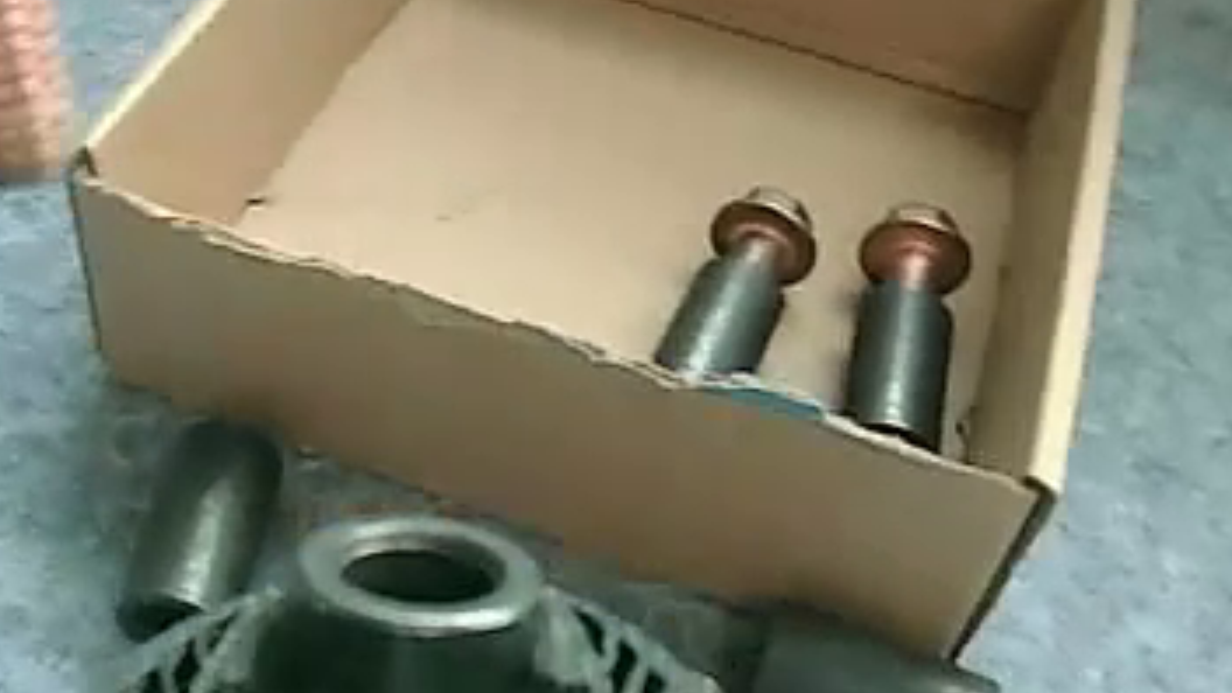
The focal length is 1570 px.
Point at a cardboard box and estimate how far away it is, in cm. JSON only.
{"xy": [400, 194], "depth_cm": 31.6}
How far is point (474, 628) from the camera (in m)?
0.104
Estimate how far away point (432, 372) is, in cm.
24.2
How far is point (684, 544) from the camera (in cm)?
25.2
